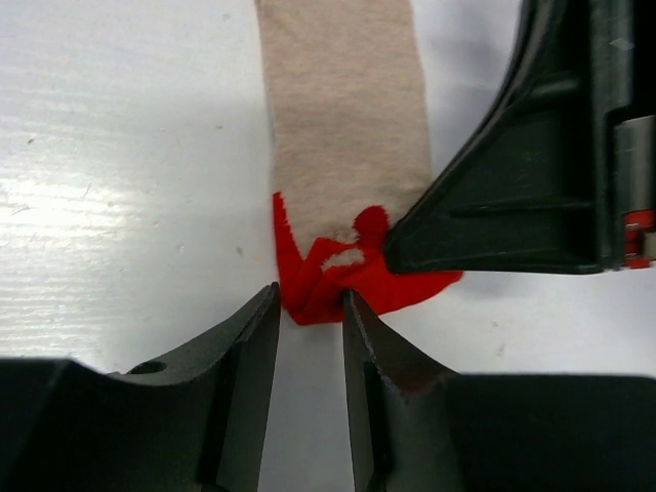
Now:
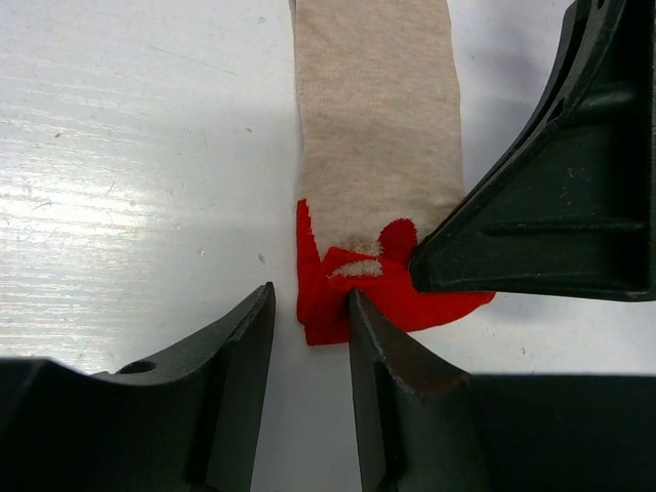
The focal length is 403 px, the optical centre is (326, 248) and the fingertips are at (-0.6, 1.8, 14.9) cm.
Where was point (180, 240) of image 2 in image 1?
[160, 237]
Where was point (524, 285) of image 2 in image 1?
[488, 263]
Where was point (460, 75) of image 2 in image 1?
[424, 63]
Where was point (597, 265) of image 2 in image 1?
[552, 242]
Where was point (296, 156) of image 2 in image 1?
[268, 150]
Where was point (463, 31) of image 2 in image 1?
[426, 19]
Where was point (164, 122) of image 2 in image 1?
[136, 123]
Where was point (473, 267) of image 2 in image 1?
[441, 248]
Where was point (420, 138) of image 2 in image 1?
[387, 127]
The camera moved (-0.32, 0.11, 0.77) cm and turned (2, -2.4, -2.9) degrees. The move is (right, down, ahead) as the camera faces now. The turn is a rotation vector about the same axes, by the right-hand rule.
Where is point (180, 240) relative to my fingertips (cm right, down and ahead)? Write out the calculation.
Same point in image 1: (160, 237)
Lens distortion: small
With the camera's turn undone = (160, 237) rotated by (-2, 2.4, 2.9) degrees = (180, 243)
Shift in y = 243 - 240 = 3 px, too small to triangulate
Depth by eye: about 14.5 cm
Right of the camera = (x - centre x) * depth / focal length = (180 - 326) * 14.5 / 403 = -5.3 cm
Down from the camera = (y - centre y) * depth / focal length = (240 - 248) * 14.5 / 403 = -0.3 cm
Offset = (right, down, depth) - fingertips = (-5.3, -0.3, 14.5) - (-0.6, 1.8, 14.9) = (-4.7, -2.1, -0.4) cm
Between the fingers? maybe
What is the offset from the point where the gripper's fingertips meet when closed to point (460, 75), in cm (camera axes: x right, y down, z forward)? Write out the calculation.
Same point in image 1: (424, 63)
Lens distortion: small
With the camera's turn undone = (424, 63) rotated by (-2, 2.4, 2.9) degrees = (449, 83)
Shift in x = 449 - 460 = -11 px
Pixels from centre = 449 - 326 = 123 px
Depth = (focal length * move right - pixels from centre * move ahead) / shift = (403 * (-0.32) - 123 * 0.77) / (-11) = (-128.96 - 94.71) / (-11) = -223.67 / (-11) = 20.3 cm
Right of the camera: about 6.9 cm
Down from the camera: about -8.9 cm
Offset = (right, down, depth) - fingertips = (6.9, -8.9, 20.3) - (-0.6, 1.8, 14.9) = (7.5, -10.7, 5.4) cm
Between the fingers? no
